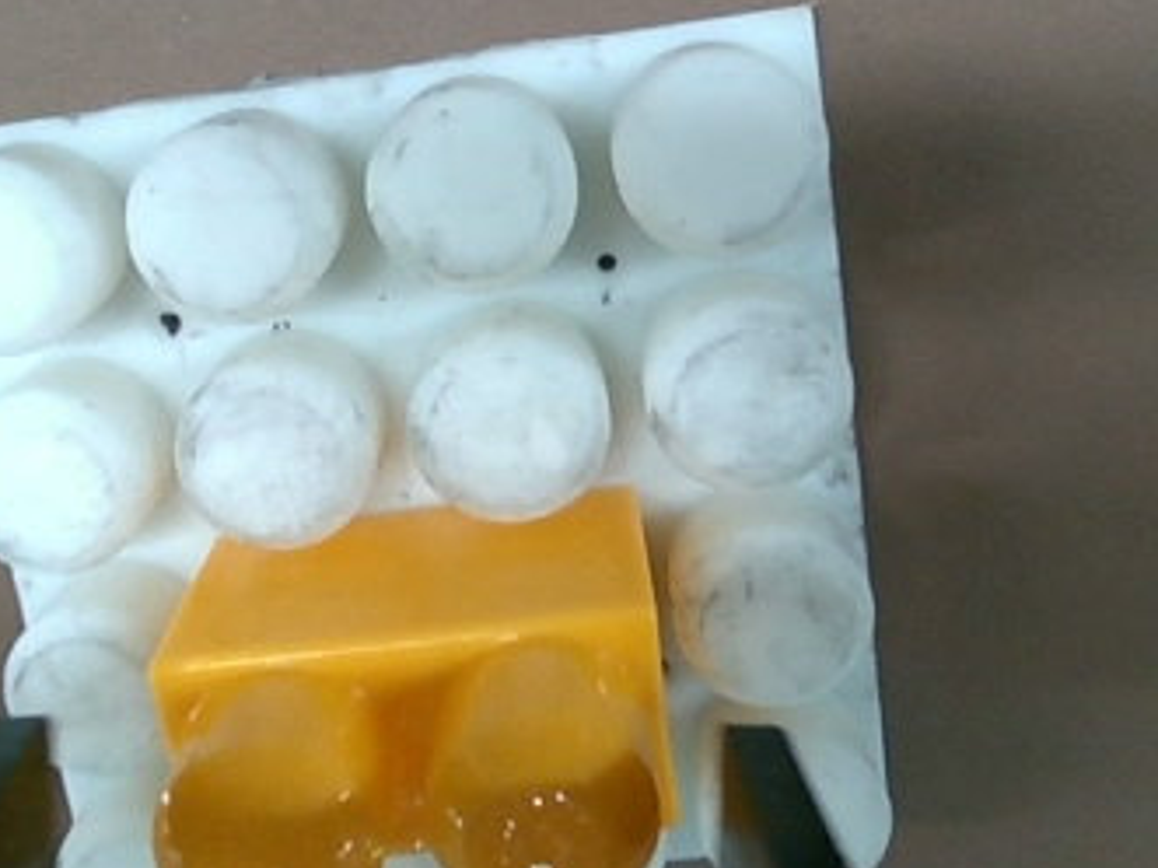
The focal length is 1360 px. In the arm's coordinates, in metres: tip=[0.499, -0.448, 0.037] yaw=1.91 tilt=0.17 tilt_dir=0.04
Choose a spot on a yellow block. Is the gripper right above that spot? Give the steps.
Yellow block: pixel (414, 719)
Spot straight below the gripper: (387, 772)
Offset right in the image ≈ 0.005 m
Offset up in the image ≈ 0.010 m
Image right, in the arm's axes = (cos(yaw), sin(yaw)) = (cos(1.91), sin(1.91)) = (-0.333, 0.943)
Image up, in the arm's axes = (-sin(yaw), cos(yaw)) = (-0.943, -0.333)
Move = offset right * image right + offset up * image up = 0.005 * (-0.333, 0.943) + 0.010 * (-0.943, -0.333) = (-0.011, 0.001) m
Goal = tip + move = (0.499, -0.448) + (-0.011, 0.001) = (0.488, -0.447) m
Distance to move = sqrt((-0.011)^2 + 0.001^2) = 0.011 m
Lined up (within 0.02 m)? 0.011 < 0.02, so yes
